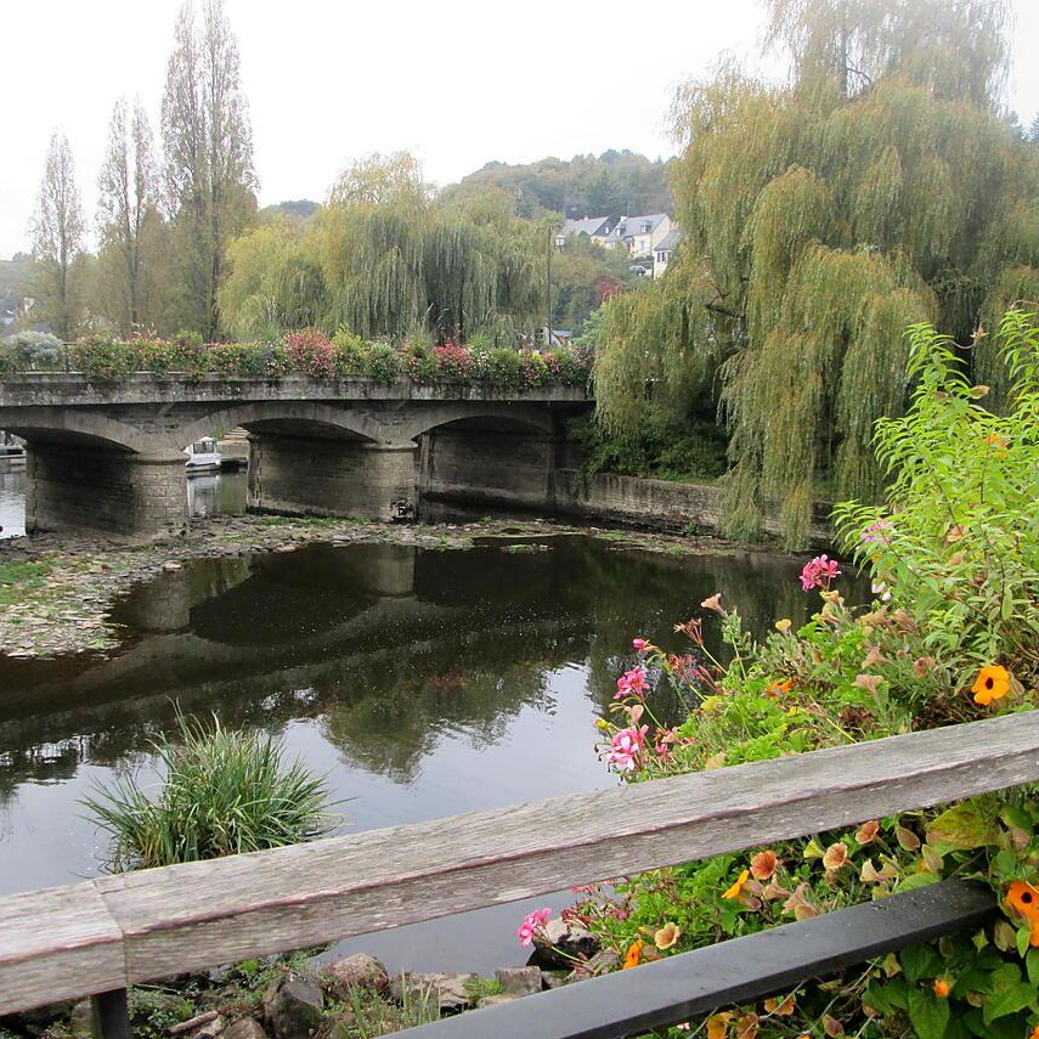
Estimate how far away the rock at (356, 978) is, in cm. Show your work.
Endpoints: (323, 979), (388, 972)
Actual span: about 32.4 cm
Span in pixels = sqrt((388 - 323)^2 + (979 - 972)^2) = 65 px
Focal length: about 1060 px
Distance from the camera = focal length * actual span / span in pixels = 1060 * 32.4 / 65 = 528.4 cm
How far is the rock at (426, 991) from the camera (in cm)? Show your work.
Endpoints: (390, 993), (470, 994)
Actual span: about 38.9 cm
Span in pixels = sqrt((470 - 390)^2 + (994 - 993)^2) = 80 px
Distance from the camera = focal length * actual span / span in pixels = 1060 * 38.9 / 80 = 515.4 cm
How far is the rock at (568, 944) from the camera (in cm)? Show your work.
Endpoints: (531, 945), (600, 945)
Actual span: about 37.5 cm
Span in pixels = 600 - 531 = 69 px
Distance from the camera = focal length * actual span / span in pixels = 1060 * 37.5 / 69 = 576.1 cm
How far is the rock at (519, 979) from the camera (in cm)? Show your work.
Endpoints: (496, 982), (544, 979)
Actual span: about 23.5 cm
Span in pixels = sqrt((544 - 496)^2 + (982 - 979)^2) = 48 px
Distance from the camera = focal length * actual span / span in pixels = 1060 * 23.5 / 48 = 519.0 cm
